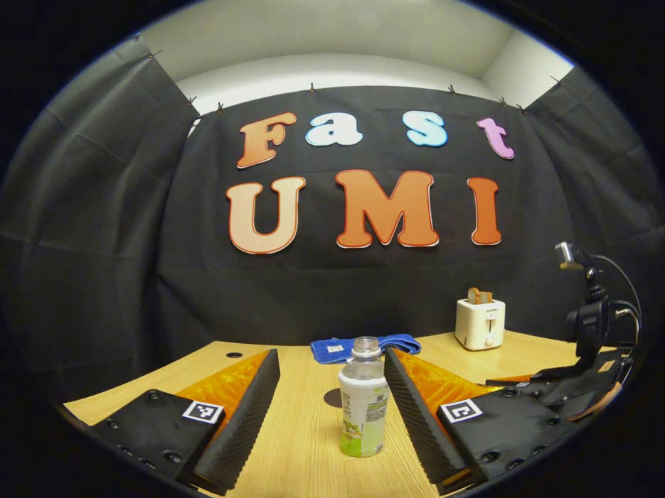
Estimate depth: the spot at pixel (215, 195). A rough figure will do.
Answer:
It's roughly 82 cm from the lens.
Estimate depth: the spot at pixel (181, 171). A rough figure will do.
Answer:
It's roughly 84 cm from the lens.
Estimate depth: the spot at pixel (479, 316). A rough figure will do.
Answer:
It's roughly 54 cm from the lens.
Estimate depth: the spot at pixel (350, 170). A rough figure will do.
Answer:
It's roughly 78 cm from the lens.
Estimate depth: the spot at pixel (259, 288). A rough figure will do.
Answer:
It's roughly 74 cm from the lens.
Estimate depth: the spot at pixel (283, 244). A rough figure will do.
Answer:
It's roughly 75 cm from the lens.
